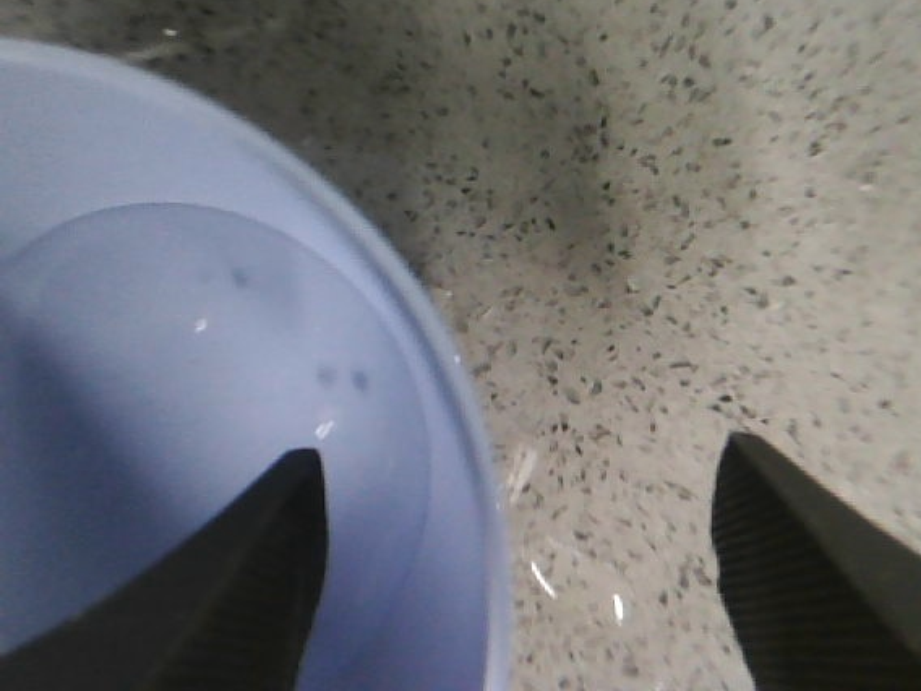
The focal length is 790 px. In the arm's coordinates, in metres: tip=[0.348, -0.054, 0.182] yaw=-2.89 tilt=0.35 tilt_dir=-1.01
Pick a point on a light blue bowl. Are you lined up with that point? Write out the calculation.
Light blue bowl: pixel (206, 317)
Spot straight below the gripper: (555, 421)
Gap right in the picture ≈ -0.071 m
Gap up in the picture ≈ 0.025 m
Picture right, in the arm's axes = (cos(yaw), sin(yaw)) = (cos(-2.89), sin(-2.89)) = (-0.969, -0.249)
Picture up, in the arm's axes = (-sin(yaw), cos(yaw)) = (0.249, -0.969)
Move = gap right × picture right + gap up × picture up = -0.071 × (-0.969, -0.249) + 0.025 × (0.249, -0.969) = (0.075, -0.007) m
Target = tip + move = (0.348, -0.054) + (0.075, -0.007) = (0.423, -0.061) m
Distance to move = √(0.075² + (-0.007)²) = 0.075 m
Lined up (within 0.02 m)? 0.075 ≥ 0.02, so no
